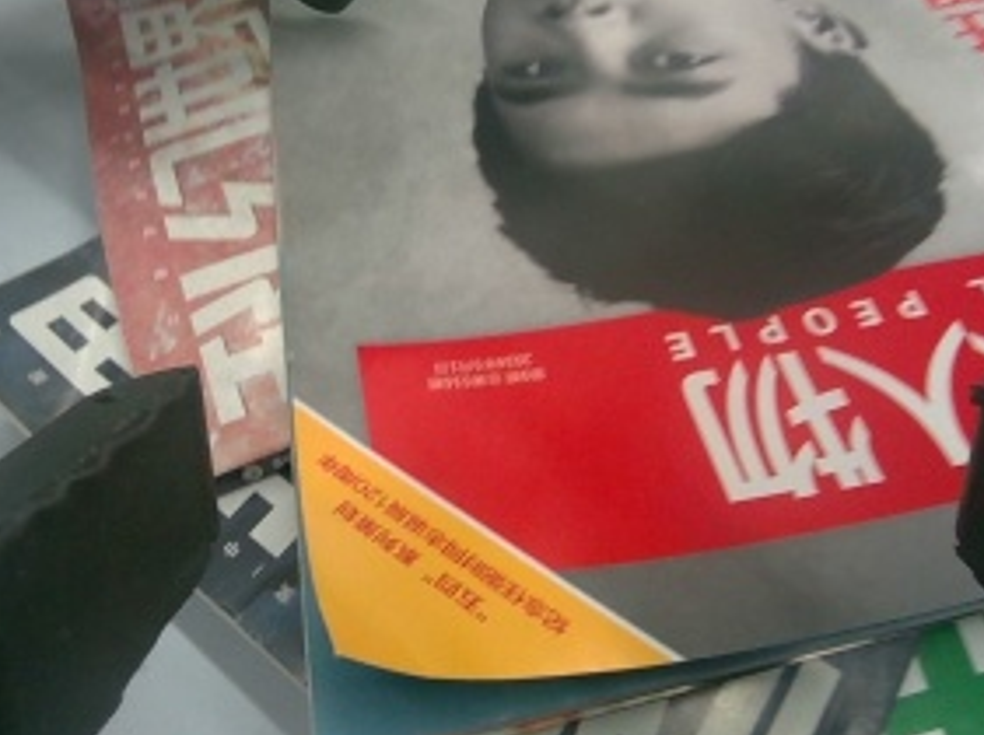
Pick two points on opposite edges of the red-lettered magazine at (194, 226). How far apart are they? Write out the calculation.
Physical size ≈ 3.9 cm
Edge pixels: (104, 238), (277, 216)
Size in pixels = √((277 − 104)² + (238 − 216)²) = 174 px
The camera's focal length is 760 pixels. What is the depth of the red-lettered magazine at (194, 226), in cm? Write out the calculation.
Distance from the camera = focal length × physical size ÷ size in pixels = 760 × 3.9 ÷ 174 = 17.0 cm
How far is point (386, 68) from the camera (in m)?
0.195
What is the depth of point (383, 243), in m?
0.161
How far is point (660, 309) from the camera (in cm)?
14.9
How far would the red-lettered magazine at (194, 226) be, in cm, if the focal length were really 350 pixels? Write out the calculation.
Distance from the camera = focal length × physical size ÷ size in pixels = 350 × 3.9 ÷ 174 = 7.8 cm
